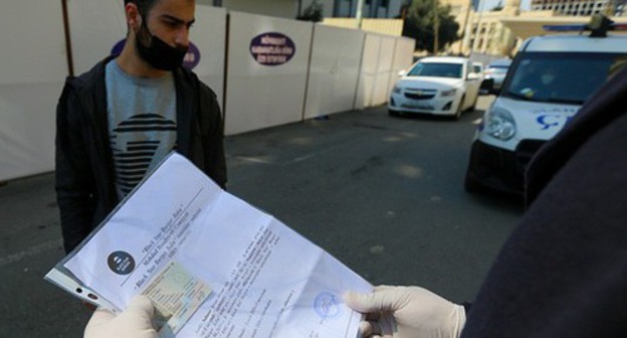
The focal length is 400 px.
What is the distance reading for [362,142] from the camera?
806cm

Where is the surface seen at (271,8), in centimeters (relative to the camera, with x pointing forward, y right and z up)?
(1897, -198, 762)

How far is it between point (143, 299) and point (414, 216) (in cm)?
396

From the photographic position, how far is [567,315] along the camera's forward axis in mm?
429

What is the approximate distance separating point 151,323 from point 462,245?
3.52 metres

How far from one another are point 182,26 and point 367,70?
1128 cm

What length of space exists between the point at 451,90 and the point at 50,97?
30.3 feet

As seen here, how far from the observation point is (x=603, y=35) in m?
5.20

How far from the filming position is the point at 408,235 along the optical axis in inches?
156

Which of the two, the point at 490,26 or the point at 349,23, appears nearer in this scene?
the point at 349,23

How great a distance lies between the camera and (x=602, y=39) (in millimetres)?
5090

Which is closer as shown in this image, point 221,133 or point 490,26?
point 221,133

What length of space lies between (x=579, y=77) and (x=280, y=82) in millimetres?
5505

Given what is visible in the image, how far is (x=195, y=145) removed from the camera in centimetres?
176

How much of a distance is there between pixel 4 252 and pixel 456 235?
4.00 m

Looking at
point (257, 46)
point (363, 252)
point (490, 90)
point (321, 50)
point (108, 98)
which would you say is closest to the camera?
point (108, 98)

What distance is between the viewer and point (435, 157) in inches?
285

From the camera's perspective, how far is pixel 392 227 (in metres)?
4.12

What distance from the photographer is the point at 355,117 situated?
11.2 meters

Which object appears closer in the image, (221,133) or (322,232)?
(221,133)

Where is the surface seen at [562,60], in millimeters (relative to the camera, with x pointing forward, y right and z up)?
(5117, 3188, 1385)

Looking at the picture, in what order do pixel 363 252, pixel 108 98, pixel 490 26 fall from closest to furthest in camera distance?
pixel 108 98 → pixel 363 252 → pixel 490 26

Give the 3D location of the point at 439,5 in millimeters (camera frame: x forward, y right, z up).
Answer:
(39188, 12379, 16029)
